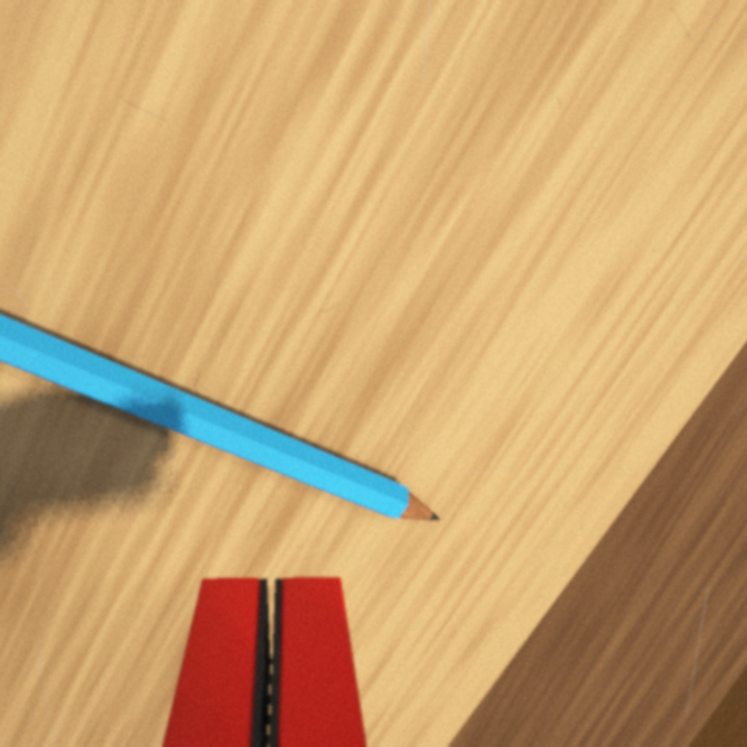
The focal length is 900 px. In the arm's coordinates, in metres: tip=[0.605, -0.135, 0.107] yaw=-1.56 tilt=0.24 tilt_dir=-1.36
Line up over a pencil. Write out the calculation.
Pencil: pixel (123, 389)
Going straight down, the gripper lands at: (216, 428)
Gap right in the image ~ -0.016 m
Gap up in the image ~ 0.011 m
Image right, in the arm's axes = (cos(yaw), sin(yaw)) = (cos(-1.56), sin(-1.56)) = (0.011, -1.000)
Image up, in the arm's axes = (-sin(yaw), cos(yaw)) = (1.000, 0.011)
Move = gap right * image right + gap up * image up = -0.016 * (0.011, -1.000) + 0.011 * (1.000, 0.011) = (0.011, 0.016) m
Goal = tip + move = (0.605, -0.135) + (0.011, 0.016) = (0.616, -0.119) m
Length of the move = sqrt(0.011**2 + 0.016**2) = 0.019 m
Already lined up (within 0.02 m)? 0.019 < 0.02, so yes
